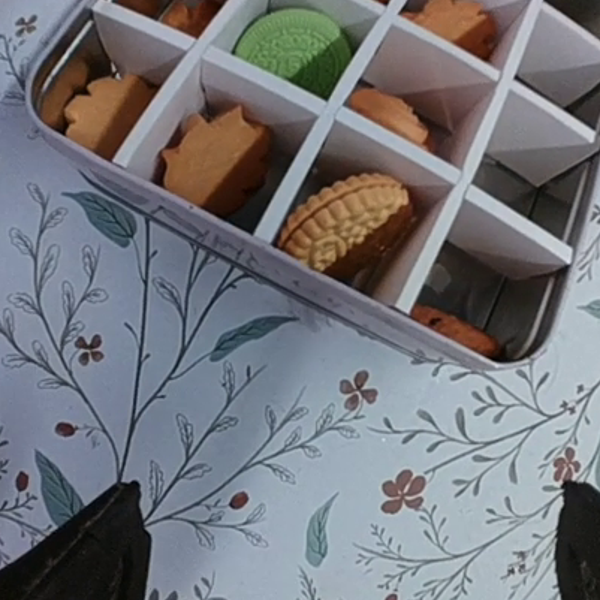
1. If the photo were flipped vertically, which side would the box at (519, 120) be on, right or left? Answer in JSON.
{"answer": "right"}
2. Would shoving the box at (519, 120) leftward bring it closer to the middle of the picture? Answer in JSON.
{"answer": "yes"}
